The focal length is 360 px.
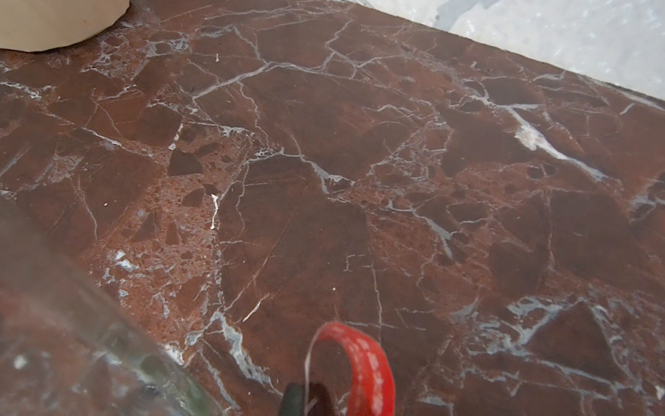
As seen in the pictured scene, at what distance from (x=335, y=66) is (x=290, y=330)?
0.760 feet

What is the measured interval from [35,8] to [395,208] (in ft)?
1.142

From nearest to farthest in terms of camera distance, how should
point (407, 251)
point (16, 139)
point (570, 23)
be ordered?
point (407, 251) < point (16, 139) < point (570, 23)

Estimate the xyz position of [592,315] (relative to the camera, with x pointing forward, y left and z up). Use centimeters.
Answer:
(21.6, -14.4, -5.6)

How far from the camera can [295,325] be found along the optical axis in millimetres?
201

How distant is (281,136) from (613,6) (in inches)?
11.73

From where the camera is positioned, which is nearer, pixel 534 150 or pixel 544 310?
pixel 544 310

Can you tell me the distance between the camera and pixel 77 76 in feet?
1.015

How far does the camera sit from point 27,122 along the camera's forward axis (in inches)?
10.78

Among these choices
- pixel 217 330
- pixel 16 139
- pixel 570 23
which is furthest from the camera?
pixel 570 23

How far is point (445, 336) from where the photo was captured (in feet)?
0.668

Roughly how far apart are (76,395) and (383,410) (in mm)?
176

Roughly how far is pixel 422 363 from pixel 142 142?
24.4cm

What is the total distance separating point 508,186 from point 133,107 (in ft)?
0.989

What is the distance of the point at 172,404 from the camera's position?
0.179 metres

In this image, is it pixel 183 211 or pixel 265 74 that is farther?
pixel 265 74

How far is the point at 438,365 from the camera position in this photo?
0.195 m

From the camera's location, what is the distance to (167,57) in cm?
33.0

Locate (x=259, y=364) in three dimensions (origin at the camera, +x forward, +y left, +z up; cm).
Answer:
(18.9, 3.9, -7.7)

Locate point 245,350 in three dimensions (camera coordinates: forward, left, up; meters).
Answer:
(0.192, 0.048, -0.071)

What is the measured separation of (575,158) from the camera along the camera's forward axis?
282 millimetres

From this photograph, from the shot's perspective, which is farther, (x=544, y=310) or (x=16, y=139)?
(x=16, y=139)

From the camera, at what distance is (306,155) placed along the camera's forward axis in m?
0.270
